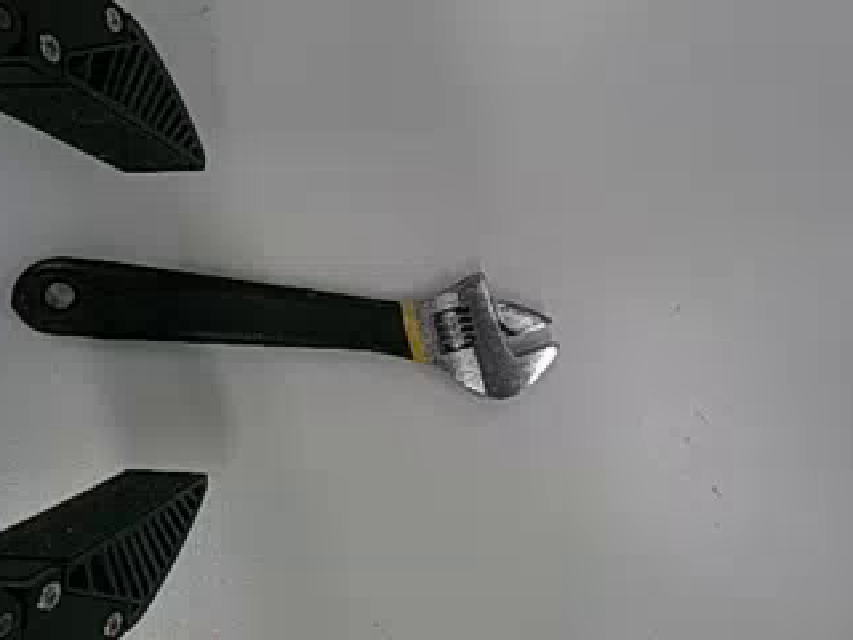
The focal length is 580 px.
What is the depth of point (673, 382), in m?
0.266
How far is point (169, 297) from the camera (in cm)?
19.0
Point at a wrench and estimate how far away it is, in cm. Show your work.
Position in the image: (478, 337)
Endpoints: (27, 269), (555, 345)
Size in pixels = √((555 - 27)² + (345 - 269)²) = 533 px
True size ≈ 18.8 cm
Depth = focal length · true size / size in pixels = 580 · 18.8 / 533 = 20.5 cm
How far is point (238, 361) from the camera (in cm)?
20.5
